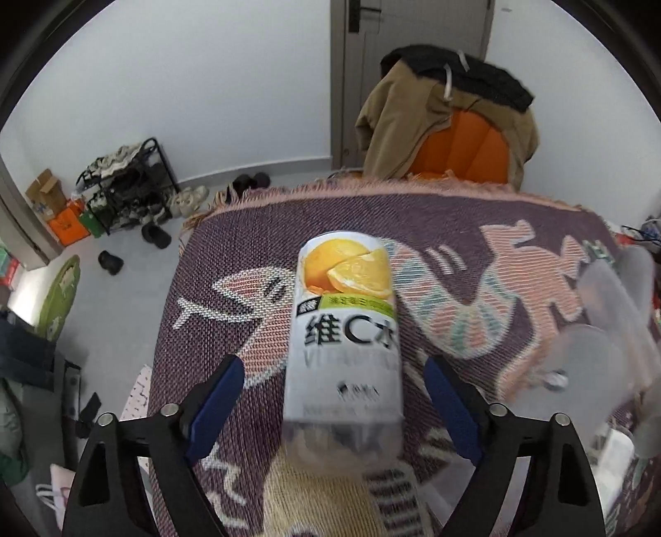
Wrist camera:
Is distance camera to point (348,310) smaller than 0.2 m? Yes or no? yes
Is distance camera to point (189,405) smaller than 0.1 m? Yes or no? yes
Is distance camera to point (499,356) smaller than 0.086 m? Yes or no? no
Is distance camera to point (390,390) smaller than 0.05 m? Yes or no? no
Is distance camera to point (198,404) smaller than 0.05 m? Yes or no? no
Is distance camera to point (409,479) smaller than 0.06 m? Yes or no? no
